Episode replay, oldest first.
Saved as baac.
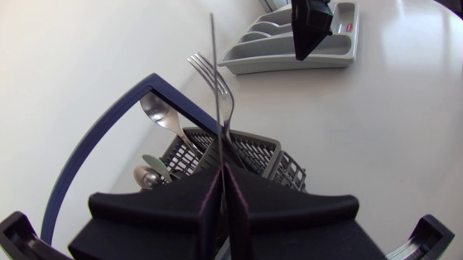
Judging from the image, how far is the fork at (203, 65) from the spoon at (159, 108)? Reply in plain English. The estimated distance from the spoon at (159, 108) to the fork at (203, 65) is 10.0 centimeters.
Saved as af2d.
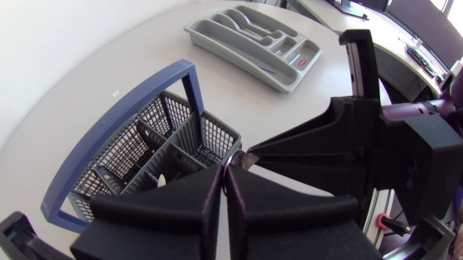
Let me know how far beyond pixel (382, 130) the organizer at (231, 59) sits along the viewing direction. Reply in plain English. The depth of the organizer at (231, 59) exceeds that of pixel (382, 130) by 37.9 centimeters.
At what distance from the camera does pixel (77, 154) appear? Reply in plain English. Pixel (77, 154) lies at roughly 10.8 centimeters from the camera.
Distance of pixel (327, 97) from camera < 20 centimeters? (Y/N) N
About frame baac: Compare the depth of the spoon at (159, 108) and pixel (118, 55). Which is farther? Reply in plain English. Comparing how far the spoon at (159, 108) and pixel (118, 55) are from the camera, the farther is pixel (118, 55).
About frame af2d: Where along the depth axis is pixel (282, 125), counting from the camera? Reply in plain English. From the lens, pixel (282, 125) is about 39.8 centimeters away.
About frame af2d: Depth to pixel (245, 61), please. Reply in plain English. The estimated depth of pixel (245, 61) from the camera is 42.8 centimeters.
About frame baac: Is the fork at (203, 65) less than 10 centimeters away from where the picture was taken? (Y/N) N
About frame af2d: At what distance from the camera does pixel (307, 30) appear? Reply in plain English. From where the picture was taken, pixel (307, 30) is about 65.6 centimeters away.
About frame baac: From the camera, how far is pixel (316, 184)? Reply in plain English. Pixel (316, 184) sits 21.2 centimeters from the camera.
